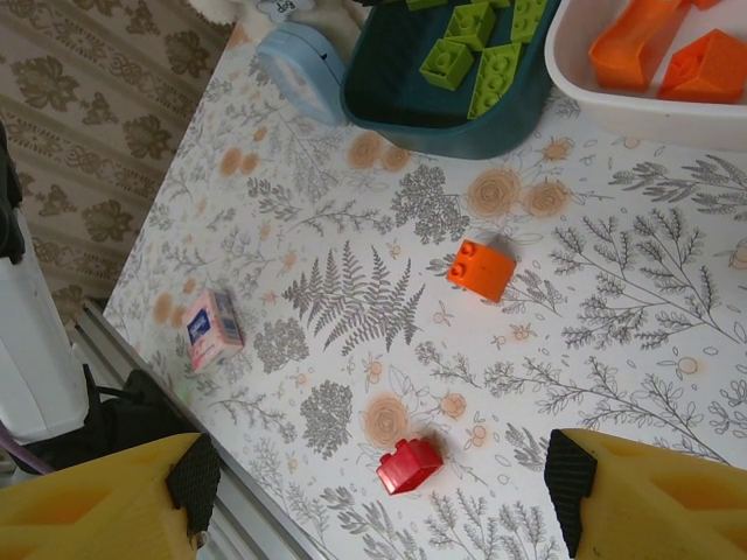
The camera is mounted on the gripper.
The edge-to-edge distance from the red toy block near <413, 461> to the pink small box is 20.8 centimetres.
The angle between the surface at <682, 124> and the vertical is 11 degrees.
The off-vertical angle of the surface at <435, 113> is 90 degrees.
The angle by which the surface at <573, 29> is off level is 79 degrees.
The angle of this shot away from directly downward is 38 degrees.
